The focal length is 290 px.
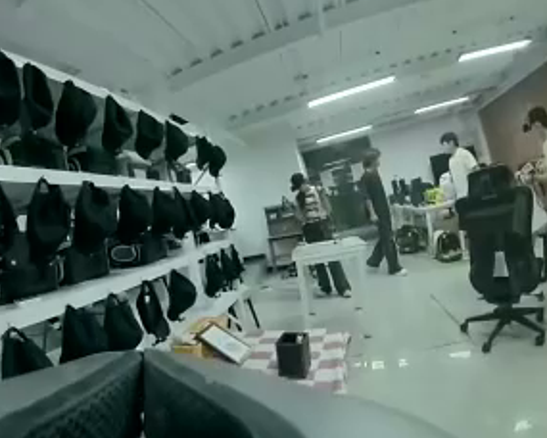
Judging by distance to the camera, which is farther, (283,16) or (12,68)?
(283,16)

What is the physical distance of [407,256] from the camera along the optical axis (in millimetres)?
5089

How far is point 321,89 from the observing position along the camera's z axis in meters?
4.71

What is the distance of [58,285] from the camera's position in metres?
0.86

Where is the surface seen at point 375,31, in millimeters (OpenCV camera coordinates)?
(1341, -2099, 3258)

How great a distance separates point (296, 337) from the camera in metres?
0.95

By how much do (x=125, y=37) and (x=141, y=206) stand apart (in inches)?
75.68

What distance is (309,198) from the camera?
3.77 m

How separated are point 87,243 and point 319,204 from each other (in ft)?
10.46

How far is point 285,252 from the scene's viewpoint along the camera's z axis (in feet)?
18.78

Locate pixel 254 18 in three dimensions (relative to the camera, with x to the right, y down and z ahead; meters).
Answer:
(-0.038, -1.828, 2.432)

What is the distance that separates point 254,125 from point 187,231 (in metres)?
3.84

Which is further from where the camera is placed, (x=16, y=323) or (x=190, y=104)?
(x=190, y=104)

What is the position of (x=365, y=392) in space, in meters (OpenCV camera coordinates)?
(0.638, 1.046, 1.780)

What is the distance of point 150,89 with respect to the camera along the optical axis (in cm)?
281.1

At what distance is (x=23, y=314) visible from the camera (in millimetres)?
546

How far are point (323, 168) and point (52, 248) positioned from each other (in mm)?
5245

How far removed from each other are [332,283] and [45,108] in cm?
387.1

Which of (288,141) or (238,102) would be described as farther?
(288,141)

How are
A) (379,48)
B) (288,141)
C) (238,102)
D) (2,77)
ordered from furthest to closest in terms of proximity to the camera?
(288,141), (238,102), (379,48), (2,77)

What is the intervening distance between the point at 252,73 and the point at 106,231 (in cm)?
328.9

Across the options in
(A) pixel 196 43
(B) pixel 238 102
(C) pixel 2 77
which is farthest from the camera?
(B) pixel 238 102

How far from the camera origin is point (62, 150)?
0.93m
